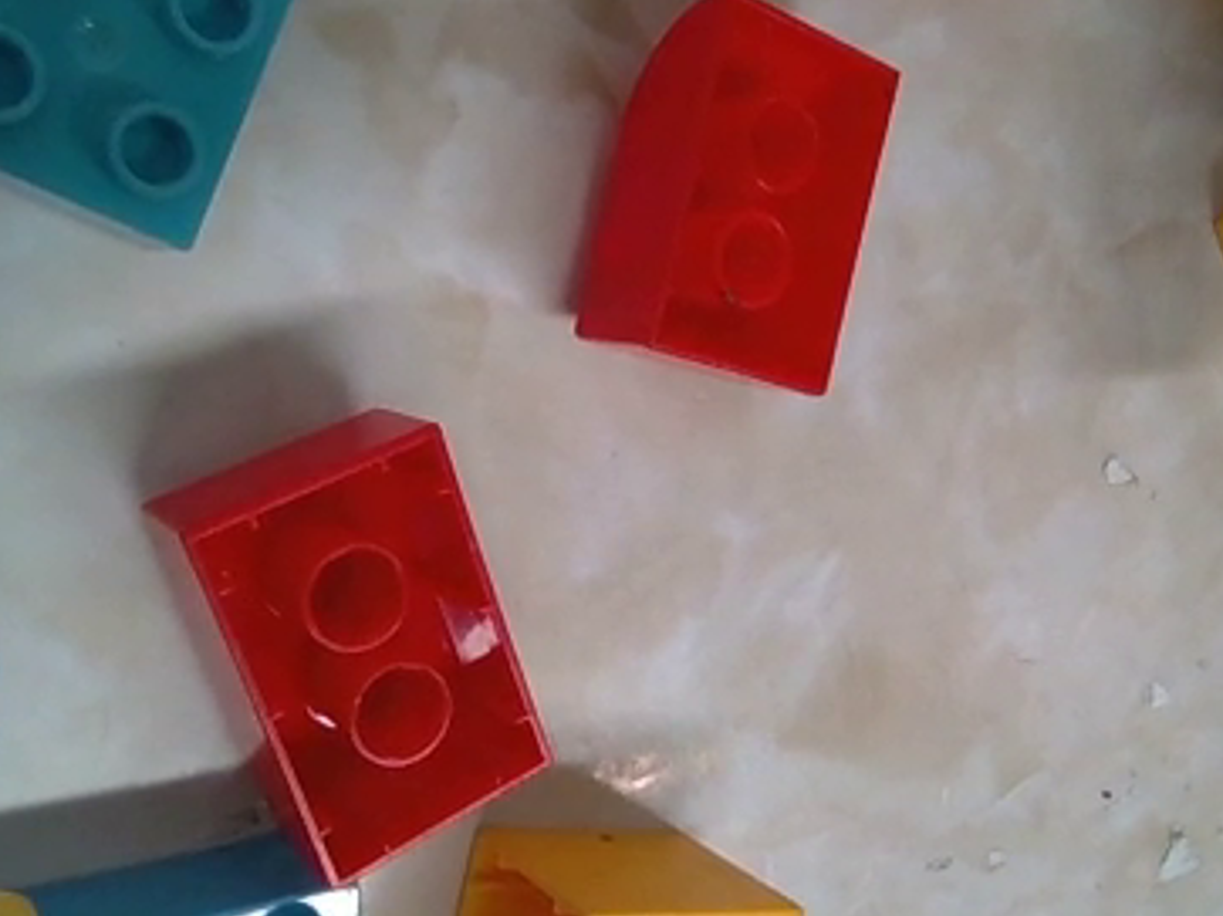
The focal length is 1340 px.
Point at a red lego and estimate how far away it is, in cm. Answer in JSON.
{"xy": [332, 552], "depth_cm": 15.2}
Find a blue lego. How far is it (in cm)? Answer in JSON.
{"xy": [86, 38], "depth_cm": 13.1}
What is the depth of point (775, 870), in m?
0.23
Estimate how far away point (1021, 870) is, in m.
0.27
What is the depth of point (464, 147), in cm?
17.7
